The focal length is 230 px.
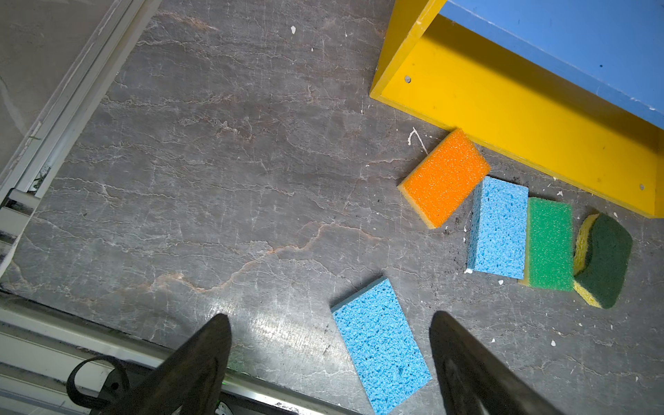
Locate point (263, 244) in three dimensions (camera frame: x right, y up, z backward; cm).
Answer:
(-7.9, -5.1, -26.8)

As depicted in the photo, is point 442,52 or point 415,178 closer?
point 415,178

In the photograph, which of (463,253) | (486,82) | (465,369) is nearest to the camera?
(465,369)

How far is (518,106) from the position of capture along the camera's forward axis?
347 millimetres

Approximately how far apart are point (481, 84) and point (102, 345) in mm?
541

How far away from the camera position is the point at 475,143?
1.107 feet

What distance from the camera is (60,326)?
225mm

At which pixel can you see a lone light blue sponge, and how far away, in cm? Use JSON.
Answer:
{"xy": [380, 345], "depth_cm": 26.3}

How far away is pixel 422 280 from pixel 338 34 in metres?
0.33

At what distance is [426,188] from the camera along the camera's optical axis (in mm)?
293

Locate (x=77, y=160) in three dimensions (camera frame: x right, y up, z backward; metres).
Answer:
(-0.267, 0.036, -0.244)

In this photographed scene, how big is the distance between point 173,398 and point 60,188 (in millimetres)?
300

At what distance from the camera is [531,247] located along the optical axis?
0.31m

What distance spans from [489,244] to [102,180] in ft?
1.51

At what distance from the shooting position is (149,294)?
242mm

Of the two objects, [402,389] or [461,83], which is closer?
[402,389]

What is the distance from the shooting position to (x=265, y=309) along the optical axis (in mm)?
260

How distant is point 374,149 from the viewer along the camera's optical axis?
0.31m
